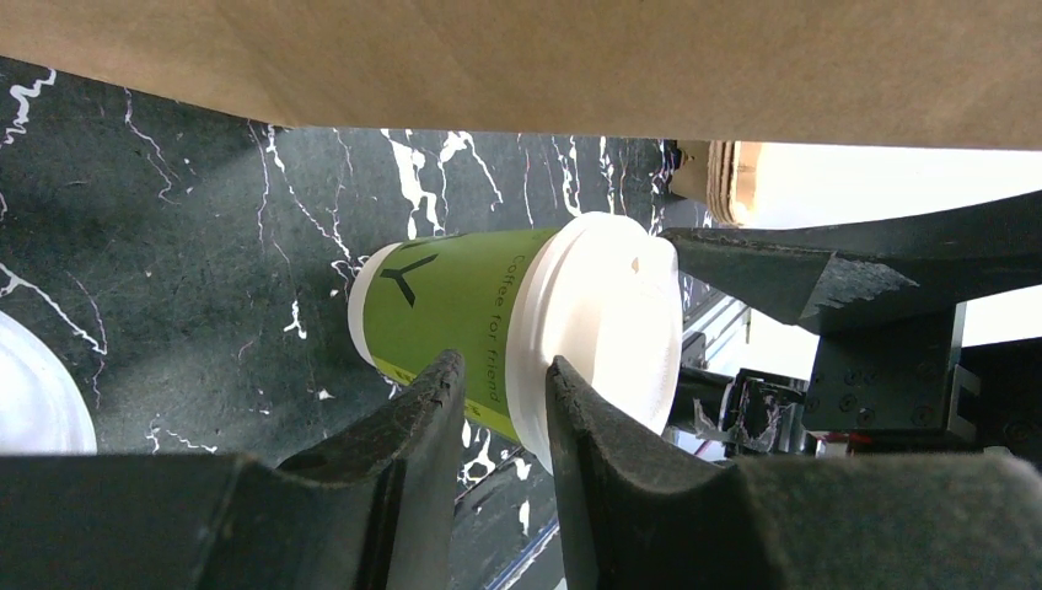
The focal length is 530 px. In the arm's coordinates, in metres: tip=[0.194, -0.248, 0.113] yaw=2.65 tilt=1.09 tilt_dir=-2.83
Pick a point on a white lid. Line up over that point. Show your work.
White lid: pixel (44, 418)
Where the gripper would land: (299, 316)
Offset right in the picture ≈ -0.088 m
Offset up in the picture ≈ -0.004 m
Picture right, in the arm's axes = (cos(yaw), sin(yaw)) = (cos(2.65), sin(2.65)) = (-0.882, 0.472)
Picture up, in the arm's axes = (-sin(yaw), cos(yaw)) = (-0.472, -0.882)
Move = offset right × picture right + offset up × picture up = -0.088 × (-0.882, 0.472) + (-0.004) × (-0.472, -0.882) = (0.080, -0.038) m
New position = tip + move = (0.194, -0.248) + (0.080, -0.038) = (0.274, -0.286) m
Length of the move = √(0.080² + (-0.038)²) = 0.089 m
Lined up to begin with (within 0.02 m)? 0.089 ≥ 0.02, so no
